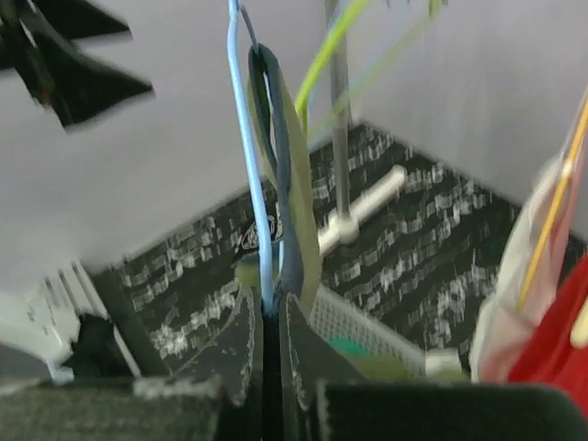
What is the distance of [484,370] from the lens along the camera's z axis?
0.484 meters

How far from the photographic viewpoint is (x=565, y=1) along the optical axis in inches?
24.46

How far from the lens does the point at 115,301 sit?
0.840 metres

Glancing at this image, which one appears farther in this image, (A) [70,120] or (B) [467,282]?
(B) [467,282]

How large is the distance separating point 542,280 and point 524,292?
0.75 inches

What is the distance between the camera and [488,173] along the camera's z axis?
89.7 cm

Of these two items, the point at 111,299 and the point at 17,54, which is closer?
the point at 17,54

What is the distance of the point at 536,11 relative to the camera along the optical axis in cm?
66.0

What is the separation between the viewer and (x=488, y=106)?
0.813m

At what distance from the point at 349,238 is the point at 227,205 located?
11.69 inches

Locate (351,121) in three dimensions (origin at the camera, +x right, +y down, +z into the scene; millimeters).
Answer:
(147, -255, 1159)

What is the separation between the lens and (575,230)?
2.634 feet

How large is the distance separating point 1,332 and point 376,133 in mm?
878

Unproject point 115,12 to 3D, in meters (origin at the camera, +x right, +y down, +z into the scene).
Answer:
(-0.296, -0.344, 0.733)

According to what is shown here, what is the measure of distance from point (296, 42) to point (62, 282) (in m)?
0.711

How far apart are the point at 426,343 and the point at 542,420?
2.335 ft

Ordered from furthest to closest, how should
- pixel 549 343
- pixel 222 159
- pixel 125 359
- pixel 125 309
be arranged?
pixel 222 159
pixel 125 309
pixel 125 359
pixel 549 343

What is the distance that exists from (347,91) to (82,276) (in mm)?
642

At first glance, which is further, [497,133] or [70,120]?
[497,133]

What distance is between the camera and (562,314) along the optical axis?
1.100ft

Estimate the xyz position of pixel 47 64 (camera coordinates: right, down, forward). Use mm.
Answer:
(-188, -119, 334)

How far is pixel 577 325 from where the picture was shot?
0.878 feet

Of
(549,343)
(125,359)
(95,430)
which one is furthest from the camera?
(125,359)
